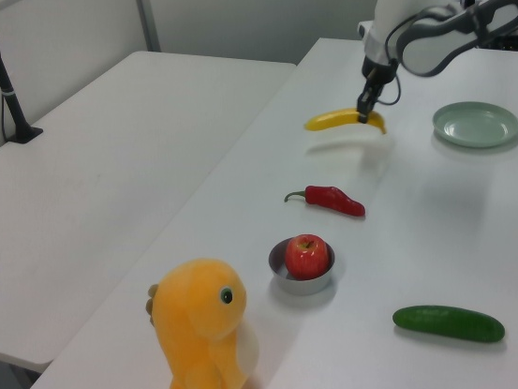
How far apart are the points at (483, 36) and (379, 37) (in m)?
0.228
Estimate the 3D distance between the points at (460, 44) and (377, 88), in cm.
28.0
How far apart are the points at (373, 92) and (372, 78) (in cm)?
3.4
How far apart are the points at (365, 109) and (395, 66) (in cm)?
11.4
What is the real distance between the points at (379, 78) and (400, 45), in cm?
16.5
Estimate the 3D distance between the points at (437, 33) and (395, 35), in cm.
13.9
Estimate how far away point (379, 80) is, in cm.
121.7
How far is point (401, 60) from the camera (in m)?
1.064
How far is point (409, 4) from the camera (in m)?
1.073
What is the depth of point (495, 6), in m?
0.940
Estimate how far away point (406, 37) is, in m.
1.036
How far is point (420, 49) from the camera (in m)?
1.020
